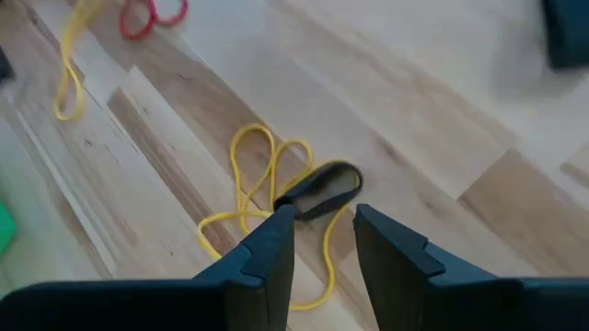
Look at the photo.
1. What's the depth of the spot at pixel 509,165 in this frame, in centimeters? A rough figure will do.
15
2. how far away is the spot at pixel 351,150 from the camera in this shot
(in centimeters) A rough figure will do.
18
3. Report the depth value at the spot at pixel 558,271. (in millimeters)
141
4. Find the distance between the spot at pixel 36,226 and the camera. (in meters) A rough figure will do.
0.28
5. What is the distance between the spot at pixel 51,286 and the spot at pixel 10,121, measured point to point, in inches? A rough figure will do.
15
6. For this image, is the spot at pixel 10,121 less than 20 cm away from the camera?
Nope
